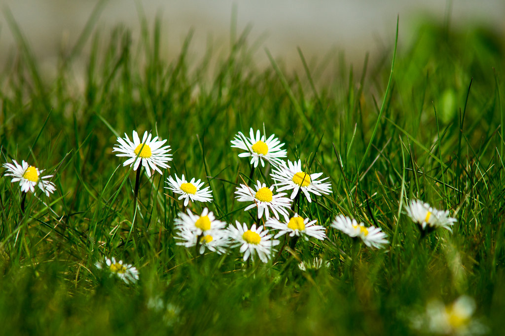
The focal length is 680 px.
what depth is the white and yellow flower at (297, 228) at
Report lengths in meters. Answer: 0.261 m
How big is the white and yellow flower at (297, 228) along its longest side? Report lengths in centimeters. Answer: 2.3 cm
